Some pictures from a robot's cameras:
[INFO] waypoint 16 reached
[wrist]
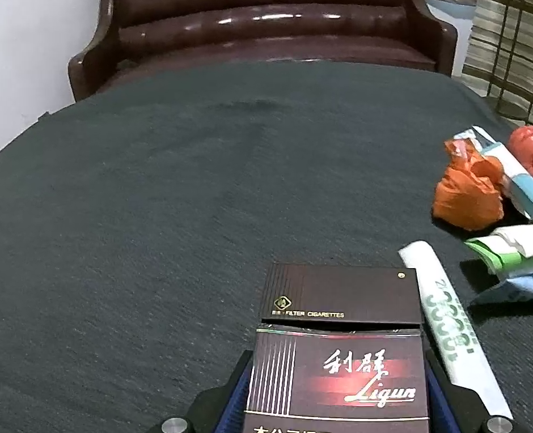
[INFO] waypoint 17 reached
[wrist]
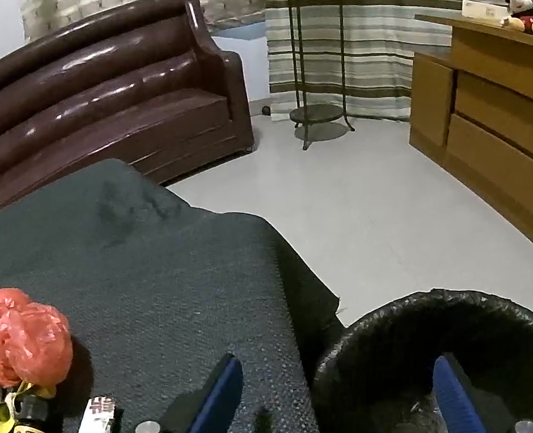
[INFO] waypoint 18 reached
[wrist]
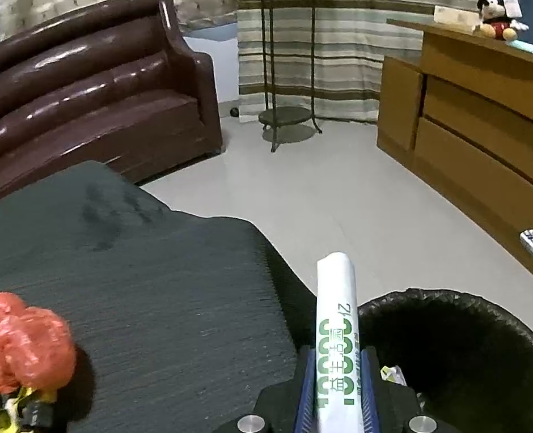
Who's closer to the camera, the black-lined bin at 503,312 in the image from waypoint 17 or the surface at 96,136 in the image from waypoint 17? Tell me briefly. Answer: It's the black-lined bin at 503,312 in the image from waypoint 17.
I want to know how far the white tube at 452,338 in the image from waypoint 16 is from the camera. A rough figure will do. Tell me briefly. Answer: The white tube at 452,338 in the image from waypoint 16 sits about 0.12 meters away.
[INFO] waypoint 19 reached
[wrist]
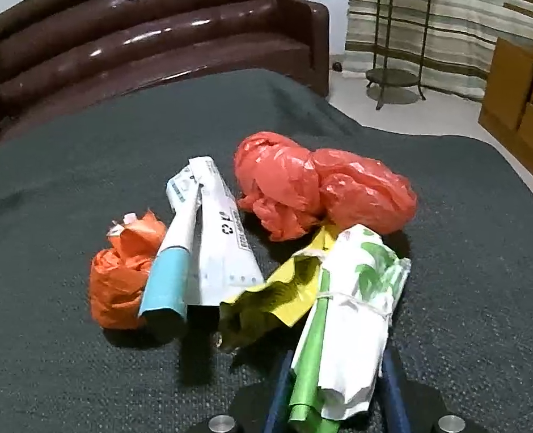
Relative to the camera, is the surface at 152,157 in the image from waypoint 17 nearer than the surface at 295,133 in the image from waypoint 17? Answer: yes
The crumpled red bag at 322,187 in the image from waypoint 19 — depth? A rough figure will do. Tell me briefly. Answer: Close to 0.15 meters.
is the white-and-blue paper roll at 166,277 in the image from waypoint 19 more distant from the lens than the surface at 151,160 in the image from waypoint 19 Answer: no
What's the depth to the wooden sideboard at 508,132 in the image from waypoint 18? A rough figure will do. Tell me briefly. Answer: It's 0.87 meters away.
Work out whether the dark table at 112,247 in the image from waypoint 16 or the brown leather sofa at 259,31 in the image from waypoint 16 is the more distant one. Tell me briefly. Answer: The brown leather sofa is further away.
